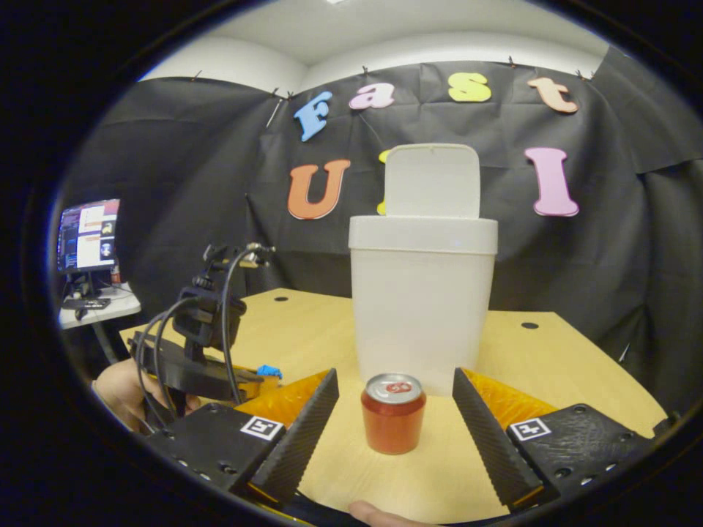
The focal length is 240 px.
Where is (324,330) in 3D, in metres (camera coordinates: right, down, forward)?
(-0.078, 0.200, 0.597)

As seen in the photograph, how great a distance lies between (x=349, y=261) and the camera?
90.2 centimetres

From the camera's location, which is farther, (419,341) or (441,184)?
(441,184)

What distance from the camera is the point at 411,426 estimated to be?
0.576 ft

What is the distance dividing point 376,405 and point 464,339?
0.523 feet

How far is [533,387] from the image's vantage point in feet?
0.82

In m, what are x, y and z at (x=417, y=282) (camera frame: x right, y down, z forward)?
(0.081, 0.026, 0.278)

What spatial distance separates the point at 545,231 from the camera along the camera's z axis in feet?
1.85

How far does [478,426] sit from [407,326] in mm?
222

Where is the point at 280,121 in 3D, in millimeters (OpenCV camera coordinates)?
(-460, -915, 1061)

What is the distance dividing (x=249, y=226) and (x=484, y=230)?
1138mm

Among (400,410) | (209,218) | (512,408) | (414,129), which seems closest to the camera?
(512,408)

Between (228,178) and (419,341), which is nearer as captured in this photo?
(419,341)

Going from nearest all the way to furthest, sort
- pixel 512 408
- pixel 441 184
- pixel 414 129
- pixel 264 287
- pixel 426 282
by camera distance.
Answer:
pixel 512 408
pixel 426 282
pixel 441 184
pixel 414 129
pixel 264 287

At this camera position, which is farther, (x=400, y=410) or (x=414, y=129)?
(x=414, y=129)

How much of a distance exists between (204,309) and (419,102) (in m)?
1.10

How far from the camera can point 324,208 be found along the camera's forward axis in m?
0.95

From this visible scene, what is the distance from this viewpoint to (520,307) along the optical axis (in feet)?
2.12

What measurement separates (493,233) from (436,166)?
248 millimetres

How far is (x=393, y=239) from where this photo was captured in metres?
0.28

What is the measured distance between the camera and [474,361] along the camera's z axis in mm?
276

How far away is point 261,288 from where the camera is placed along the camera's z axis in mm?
1150

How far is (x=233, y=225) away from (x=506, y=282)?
4.052 ft
